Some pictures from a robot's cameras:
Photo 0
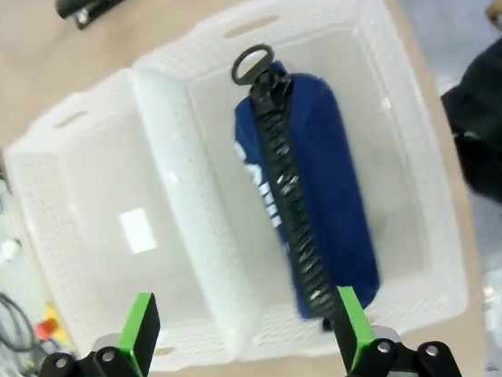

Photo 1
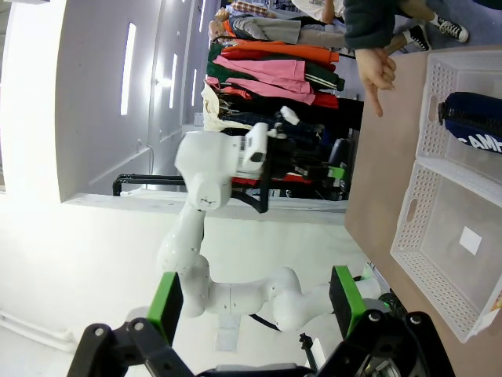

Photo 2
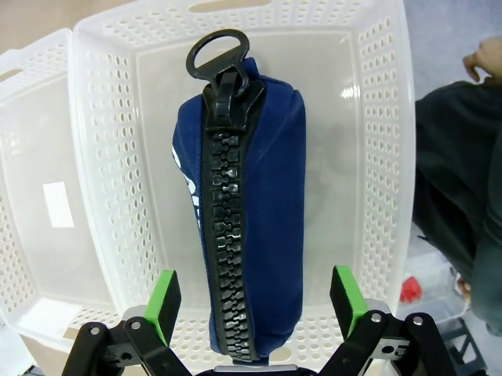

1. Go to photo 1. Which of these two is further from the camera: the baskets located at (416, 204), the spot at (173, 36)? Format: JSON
{"answer": "spot at (173, 36)"}
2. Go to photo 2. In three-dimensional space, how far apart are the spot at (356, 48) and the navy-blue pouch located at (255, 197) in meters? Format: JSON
{"answer_m": 0.149}
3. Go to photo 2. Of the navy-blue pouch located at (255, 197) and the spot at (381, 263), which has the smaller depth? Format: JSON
{"answer": "navy-blue pouch located at (255, 197)"}
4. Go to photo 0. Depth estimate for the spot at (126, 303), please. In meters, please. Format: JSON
{"answer_m": 0.391}
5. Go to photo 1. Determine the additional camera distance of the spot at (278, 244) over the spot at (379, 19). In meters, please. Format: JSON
{"answer_m": 1.593}
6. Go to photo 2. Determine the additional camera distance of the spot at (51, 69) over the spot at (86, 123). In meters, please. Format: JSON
{"answer_m": 0.034}
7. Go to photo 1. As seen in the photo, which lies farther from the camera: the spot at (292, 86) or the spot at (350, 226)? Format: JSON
{"answer": "spot at (292, 86)"}
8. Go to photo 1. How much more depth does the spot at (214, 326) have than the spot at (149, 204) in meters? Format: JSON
{"answer_m": 0.308}
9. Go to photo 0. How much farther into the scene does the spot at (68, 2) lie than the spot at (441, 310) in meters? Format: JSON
{"answer_m": 0.071}
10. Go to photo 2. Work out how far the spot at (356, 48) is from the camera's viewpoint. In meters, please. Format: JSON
{"answer_m": 0.197}
